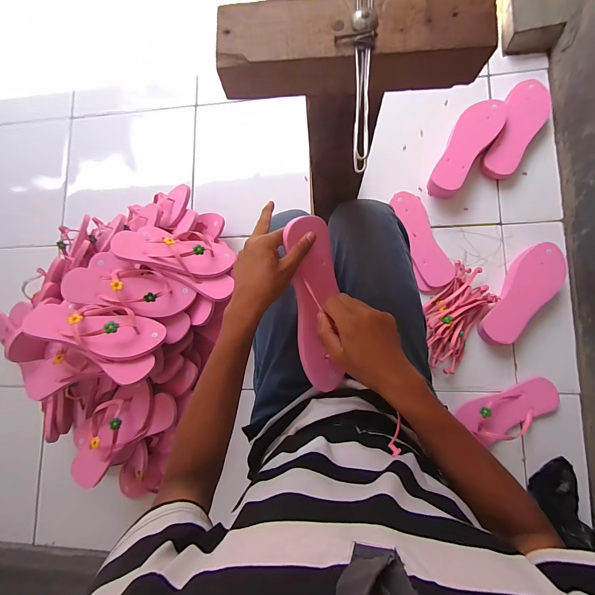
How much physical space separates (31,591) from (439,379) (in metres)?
1.008

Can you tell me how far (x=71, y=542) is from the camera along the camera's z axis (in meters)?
0.793

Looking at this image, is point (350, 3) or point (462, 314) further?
point (462, 314)

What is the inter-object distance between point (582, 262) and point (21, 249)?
1.768 m

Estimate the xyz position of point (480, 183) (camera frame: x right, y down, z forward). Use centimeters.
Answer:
(45.0, -28.1, 76.6)

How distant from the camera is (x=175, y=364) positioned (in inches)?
26.75

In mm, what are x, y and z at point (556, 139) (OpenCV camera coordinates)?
(629, -384, 757)

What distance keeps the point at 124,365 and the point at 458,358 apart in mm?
697

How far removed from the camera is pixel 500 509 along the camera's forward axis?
33.6 cm

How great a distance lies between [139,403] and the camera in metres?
0.654

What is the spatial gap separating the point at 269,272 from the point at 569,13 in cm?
94.5

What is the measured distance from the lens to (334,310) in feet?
1.219

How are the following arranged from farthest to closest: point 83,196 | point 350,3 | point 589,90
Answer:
1. point 83,196
2. point 589,90
3. point 350,3

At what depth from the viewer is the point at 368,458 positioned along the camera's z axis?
0.333 m

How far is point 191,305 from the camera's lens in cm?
67.5

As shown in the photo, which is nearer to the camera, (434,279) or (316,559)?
(316,559)

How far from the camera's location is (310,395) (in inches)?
18.57

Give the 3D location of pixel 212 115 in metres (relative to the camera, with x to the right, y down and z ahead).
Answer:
(-0.242, -0.518, 0.889)

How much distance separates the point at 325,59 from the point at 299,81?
1.22 inches

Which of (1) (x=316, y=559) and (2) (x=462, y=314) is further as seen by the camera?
(2) (x=462, y=314)

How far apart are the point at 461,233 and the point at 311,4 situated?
65.4cm

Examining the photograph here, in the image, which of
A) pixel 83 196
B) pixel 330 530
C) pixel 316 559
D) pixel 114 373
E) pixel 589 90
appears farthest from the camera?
pixel 83 196

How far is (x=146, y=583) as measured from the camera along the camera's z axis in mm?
217
